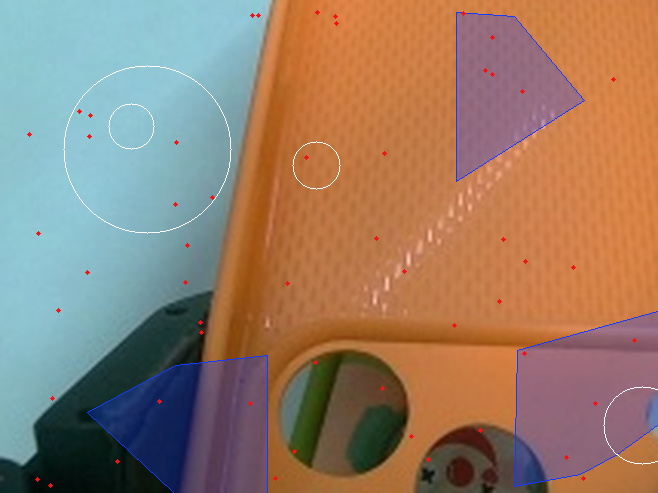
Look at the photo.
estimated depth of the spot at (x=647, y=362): 0.076 m
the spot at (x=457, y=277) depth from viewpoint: 0.083 m
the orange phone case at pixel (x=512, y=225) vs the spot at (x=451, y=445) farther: the spot at (x=451, y=445)
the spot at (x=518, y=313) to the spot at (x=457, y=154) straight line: 0.025 m
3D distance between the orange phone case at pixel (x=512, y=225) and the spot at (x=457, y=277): 0.011 m
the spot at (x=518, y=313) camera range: 0.080 m
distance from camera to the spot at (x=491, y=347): 0.078 m
